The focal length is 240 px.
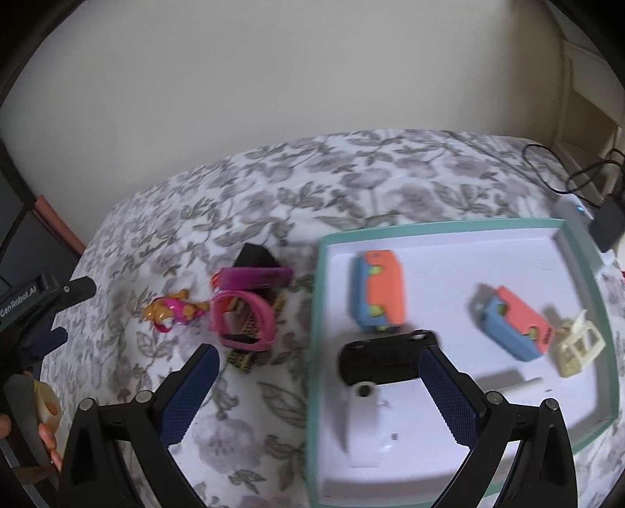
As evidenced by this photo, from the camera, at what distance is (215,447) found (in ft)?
0.540

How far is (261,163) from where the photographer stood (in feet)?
1.314

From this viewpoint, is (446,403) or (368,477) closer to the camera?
(446,403)

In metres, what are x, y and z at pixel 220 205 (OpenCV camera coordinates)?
(-0.156, -0.113, 0.355)

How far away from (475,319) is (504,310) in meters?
0.029

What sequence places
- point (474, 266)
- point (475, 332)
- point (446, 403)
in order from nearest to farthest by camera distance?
point (446, 403), point (475, 332), point (474, 266)

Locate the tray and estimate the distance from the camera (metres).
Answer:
(318, 313), 0.190 metres

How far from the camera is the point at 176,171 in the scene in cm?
52.6

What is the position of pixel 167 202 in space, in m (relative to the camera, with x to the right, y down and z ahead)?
(-0.331, -0.162, 0.440)

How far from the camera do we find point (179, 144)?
0.461 meters

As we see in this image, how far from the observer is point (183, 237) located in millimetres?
342

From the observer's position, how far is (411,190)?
0.269 meters

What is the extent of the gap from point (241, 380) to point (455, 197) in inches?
12.18

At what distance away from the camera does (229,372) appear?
0.204 meters

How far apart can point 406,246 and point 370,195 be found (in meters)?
0.092

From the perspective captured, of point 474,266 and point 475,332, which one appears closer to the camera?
point 475,332

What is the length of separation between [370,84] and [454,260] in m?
0.358

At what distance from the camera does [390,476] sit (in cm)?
12.5
